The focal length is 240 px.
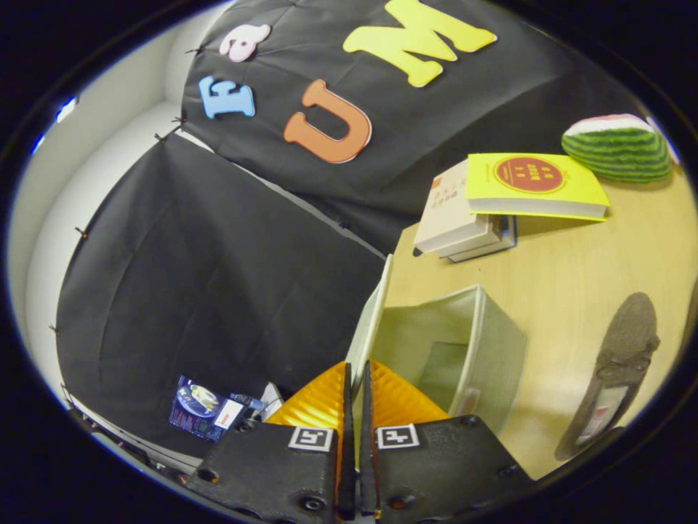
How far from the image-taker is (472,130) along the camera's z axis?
489 mm

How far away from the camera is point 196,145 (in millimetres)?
1030

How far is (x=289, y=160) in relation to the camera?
0.905 metres

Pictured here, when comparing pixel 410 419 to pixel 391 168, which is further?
pixel 391 168

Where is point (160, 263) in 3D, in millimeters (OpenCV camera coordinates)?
(-891, -2, 867)

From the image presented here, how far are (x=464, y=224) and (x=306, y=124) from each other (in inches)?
27.32

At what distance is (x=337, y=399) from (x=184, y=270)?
1.106m

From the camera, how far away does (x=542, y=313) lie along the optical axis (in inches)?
10.48

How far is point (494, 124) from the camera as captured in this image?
43.7cm

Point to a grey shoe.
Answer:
(616, 371)

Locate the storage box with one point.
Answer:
(464, 349)

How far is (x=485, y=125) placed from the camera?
455 millimetres

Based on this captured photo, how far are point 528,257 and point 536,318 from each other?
0.141m

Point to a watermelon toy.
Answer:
(616, 149)

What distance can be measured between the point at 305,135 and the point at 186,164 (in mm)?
784

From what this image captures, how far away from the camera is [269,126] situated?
0.783m

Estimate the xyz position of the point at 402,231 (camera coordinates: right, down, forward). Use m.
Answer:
(0.221, -0.145, 0.965)

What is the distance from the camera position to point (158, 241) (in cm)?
88.6

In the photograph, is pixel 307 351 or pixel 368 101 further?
pixel 307 351

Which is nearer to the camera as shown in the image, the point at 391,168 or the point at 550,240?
the point at 550,240
